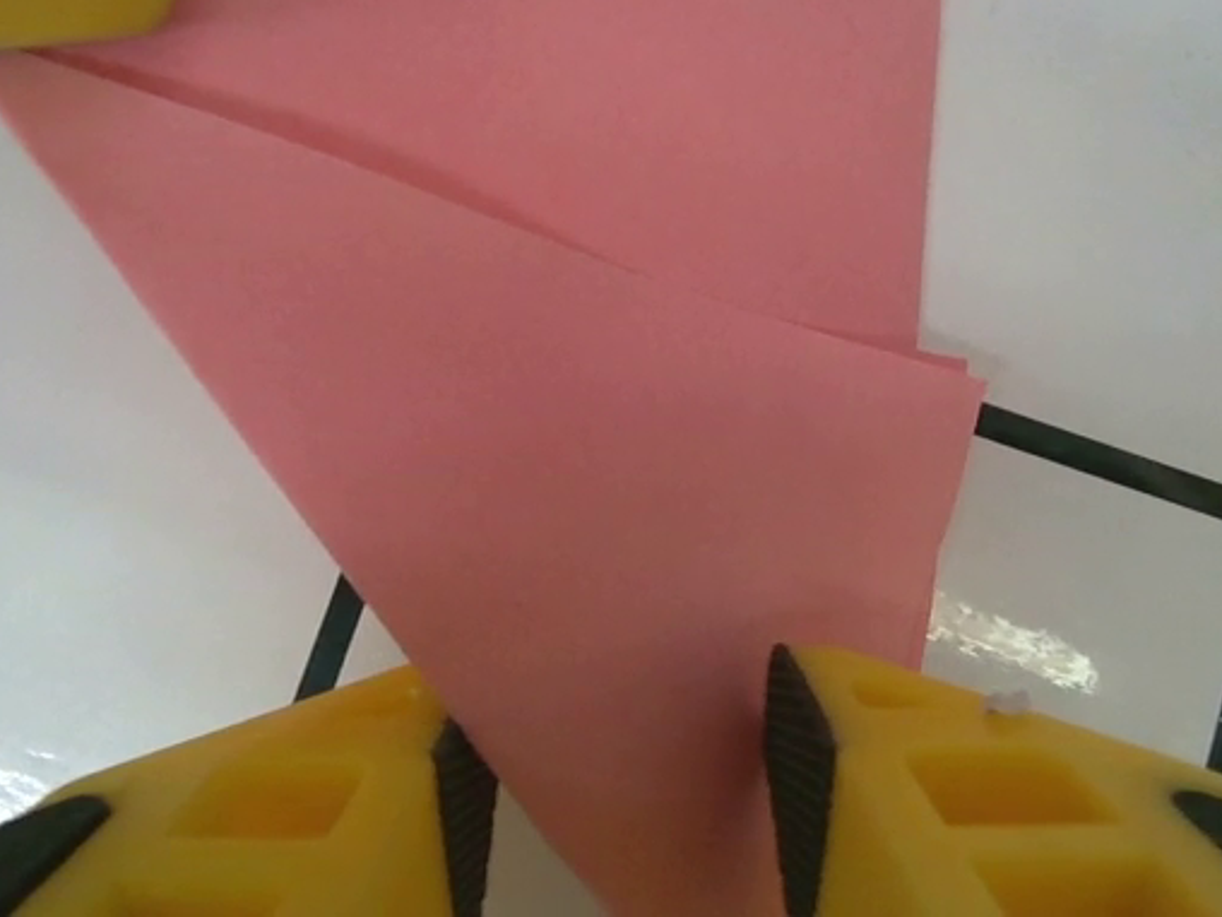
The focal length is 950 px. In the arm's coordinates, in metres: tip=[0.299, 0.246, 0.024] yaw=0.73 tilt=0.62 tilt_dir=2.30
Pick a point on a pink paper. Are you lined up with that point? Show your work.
Pink paper: pixel (617, 3)
Where the gripper would land if it went straight down: (633, 681)
Error right in the image ≈ 0.000 m
Error up in the image ≈ 0.078 m
Image right, in the arm's axes = (cos(yaw), sin(yaw)) = (cos(0.73), sin(0.73)) = (0.745, 0.667)
Image up, in the arm's axes = (-sin(yaw), cos(yaw)) = (-0.667, 0.745)
Move = error right * image right + error up * image up = 0.000 * (0.745, 0.667) + 0.078 * (-0.667, 0.745) = (-0.052, 0.058) m
New position = tip + move = (0.299, 0.246) + (-0.052, 0.058) = (0.247, 0.304) m
Length of the move = sqrt((-0.052)^2 + 0.058^2) = 0.078 m
Lined up (within 0.02 m)? 0.078 >= 0.02, so no
